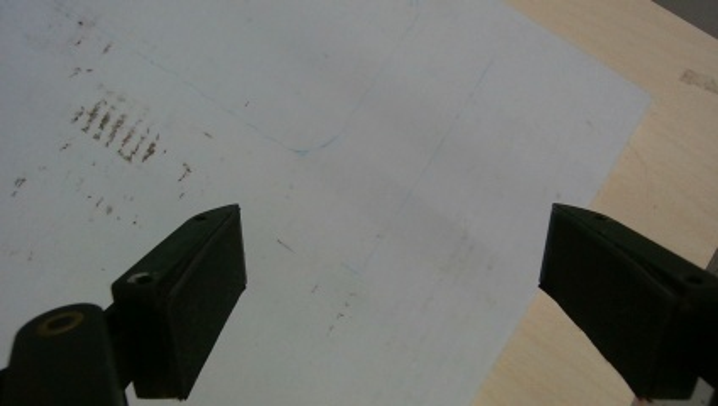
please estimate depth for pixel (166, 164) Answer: Around 28.8 centimeters.
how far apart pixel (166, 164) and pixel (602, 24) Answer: Roughly 37.8 centimeters in a straight line.
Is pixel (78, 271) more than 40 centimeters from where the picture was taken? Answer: no
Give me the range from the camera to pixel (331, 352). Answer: Estimated at 27.4 centimeters.
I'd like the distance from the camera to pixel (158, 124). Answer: Close to 29.1 centimeters.
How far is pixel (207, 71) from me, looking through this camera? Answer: That's 29.6 centimeters.
